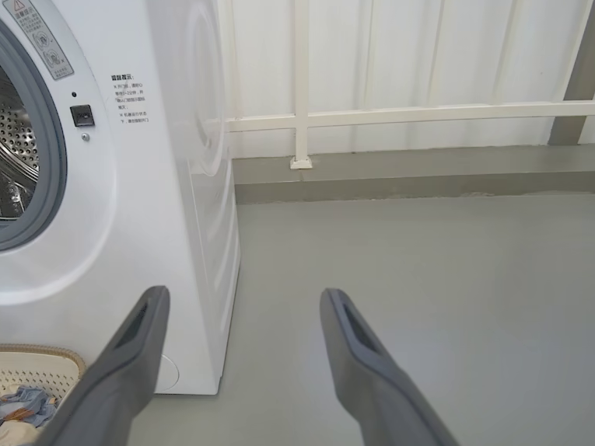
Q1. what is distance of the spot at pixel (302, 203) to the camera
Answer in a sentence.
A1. The spot at pixel (302, 203) sits about 46.7 inches away.

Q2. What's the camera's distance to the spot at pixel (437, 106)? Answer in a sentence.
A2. That's 45.8 inches.

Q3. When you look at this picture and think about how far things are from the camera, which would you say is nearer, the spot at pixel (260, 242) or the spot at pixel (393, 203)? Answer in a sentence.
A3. The nearer one is the spot at pixel (260, 242).

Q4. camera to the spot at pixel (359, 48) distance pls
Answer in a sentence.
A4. It's 42.4 inches away.

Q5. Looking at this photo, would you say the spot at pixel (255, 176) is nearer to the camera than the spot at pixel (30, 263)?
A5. No.

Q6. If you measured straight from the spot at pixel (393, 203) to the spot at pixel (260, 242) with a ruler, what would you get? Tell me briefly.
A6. Straight line: 16.5 inches.

